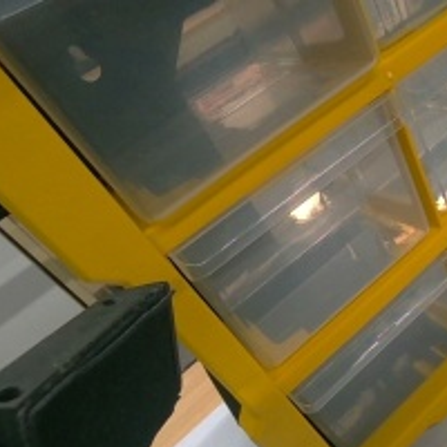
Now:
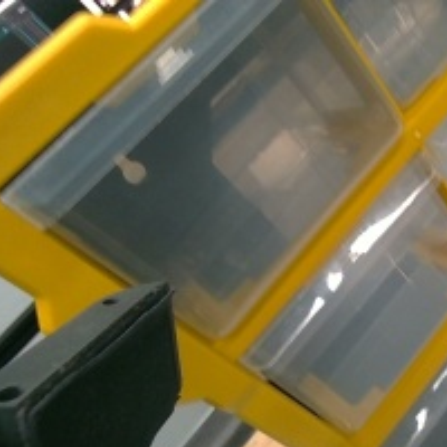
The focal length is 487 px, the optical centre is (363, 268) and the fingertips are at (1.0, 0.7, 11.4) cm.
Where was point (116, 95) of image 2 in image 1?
out of view
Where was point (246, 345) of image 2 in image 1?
[178, 241]
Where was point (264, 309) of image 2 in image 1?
[201, 209]
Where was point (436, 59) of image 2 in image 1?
[420, 10]
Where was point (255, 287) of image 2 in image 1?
[195, 186]
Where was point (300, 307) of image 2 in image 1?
[237, 218]
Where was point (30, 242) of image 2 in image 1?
out of view
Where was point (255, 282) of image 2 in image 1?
[196, 183]
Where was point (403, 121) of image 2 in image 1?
[378, 56]
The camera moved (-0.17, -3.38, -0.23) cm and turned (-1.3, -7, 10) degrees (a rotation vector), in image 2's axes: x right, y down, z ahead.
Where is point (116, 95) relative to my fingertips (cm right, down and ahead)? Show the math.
Same point in image 1: out of view, so can't triangulate
Depth ≈ 13.5 cm
Right of the camera = (x - centre x) · depth / focal length = (116 - 363) · 13.5 / 487 = -6.8 cm
Down from the camera = (y - centre y) · depth / focal length = (95 - 268) · 13.5 / 487 = -4.8 cm
Offset = (right, down, depth) - fingertips = (-6.8, -4.8, 13.5) - (1.0, 0.7, 11.4) = (-7.8, -5.5, 2.1) cm
Between the fingers? no
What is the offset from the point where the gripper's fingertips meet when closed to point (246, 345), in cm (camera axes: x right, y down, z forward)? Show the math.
Same point in image 1: (178, 241)
Lens distortion: small
Corrected for the turn = (178, 241) rotated by (1.3, 7, -10) degrees = (240, 257)
Parallax in y = 257 - 345 = -88 px
Pixels from centre = 257 - 268 = -11 px
Depth = (focal length · move down - pixels from centre · move ahead) / parallax = (487 · (-3.38) - (-11) · (-0.23)) / (-88) = (-1646.06 - 2.53) / (-88) = -1648.59 / (-88) = 18.7 cm
Right of the camera = (x - centre x) · depth / focal length = (246 - 363) · 18.7 / 487 = -4.5 cm
Down from the camera = (y - centre y) · depth / focal length = (345 - 268) · 18.7 / 487 = 3.0 cm
Offset = (right, down, depth) - fingertips = (-4.5, 3.0, 18.7) - (1.0, 0.7, 11.4) = (-5.5, 2.3, 7.3) cm
Between the fingers? no
